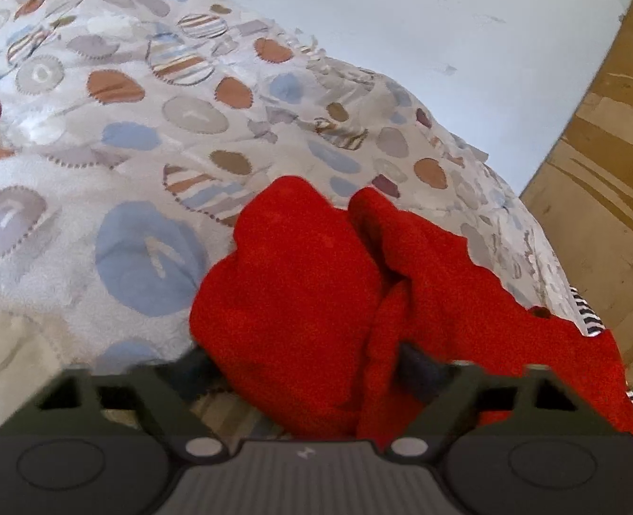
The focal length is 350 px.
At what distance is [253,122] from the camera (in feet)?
1.19

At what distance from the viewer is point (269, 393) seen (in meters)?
0.13

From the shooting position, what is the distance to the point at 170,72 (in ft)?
1.06

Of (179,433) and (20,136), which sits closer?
(179,433)

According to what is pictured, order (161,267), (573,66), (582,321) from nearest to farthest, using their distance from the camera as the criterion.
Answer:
(161,267)
(582,321)
(573,66)

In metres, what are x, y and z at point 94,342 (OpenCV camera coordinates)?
(-0.102, 0.039, 0.135)

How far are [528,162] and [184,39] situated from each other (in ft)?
5.01

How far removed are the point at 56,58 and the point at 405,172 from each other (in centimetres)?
45.7

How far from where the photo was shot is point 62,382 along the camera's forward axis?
7.1 centimetres

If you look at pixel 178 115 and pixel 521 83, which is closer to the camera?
pixel 178 115

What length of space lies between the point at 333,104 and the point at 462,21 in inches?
43.45

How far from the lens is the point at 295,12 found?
113.0 cm

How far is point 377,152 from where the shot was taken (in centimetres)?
48.0

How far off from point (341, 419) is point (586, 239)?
1.30 metres

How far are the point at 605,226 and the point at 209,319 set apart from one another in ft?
4.30

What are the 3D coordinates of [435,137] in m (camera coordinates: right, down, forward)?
(0.213, -0.213, 0.575)

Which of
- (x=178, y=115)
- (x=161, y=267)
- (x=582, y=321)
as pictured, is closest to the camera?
(x=161, y=267)

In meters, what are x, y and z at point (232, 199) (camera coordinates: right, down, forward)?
(-0.059, -0.041, 0.240)

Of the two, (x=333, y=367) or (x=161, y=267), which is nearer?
(x=333, y=367)

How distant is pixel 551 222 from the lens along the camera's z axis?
119.5 centimetres

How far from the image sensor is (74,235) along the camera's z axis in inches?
5.84

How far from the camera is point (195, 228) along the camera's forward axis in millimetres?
195

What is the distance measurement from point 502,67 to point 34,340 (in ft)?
5.36
